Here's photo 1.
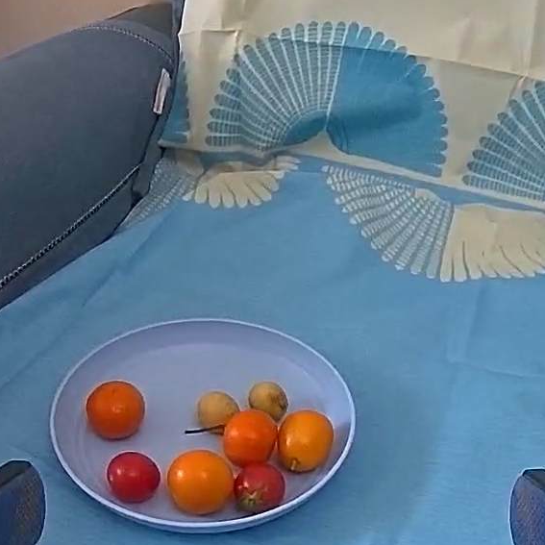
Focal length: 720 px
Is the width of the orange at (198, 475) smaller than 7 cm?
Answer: Yes
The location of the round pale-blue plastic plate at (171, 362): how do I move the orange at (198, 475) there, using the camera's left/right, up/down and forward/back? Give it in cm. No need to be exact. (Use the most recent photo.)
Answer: left: 3 / up: 5 / forward: 12
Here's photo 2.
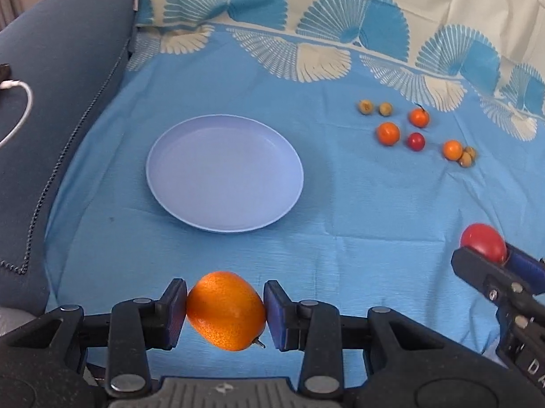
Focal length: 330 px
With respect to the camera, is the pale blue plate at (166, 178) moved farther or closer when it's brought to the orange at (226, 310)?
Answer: closer
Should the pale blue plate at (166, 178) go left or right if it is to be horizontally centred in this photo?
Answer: right
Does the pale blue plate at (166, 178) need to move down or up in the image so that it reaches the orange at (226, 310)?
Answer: down
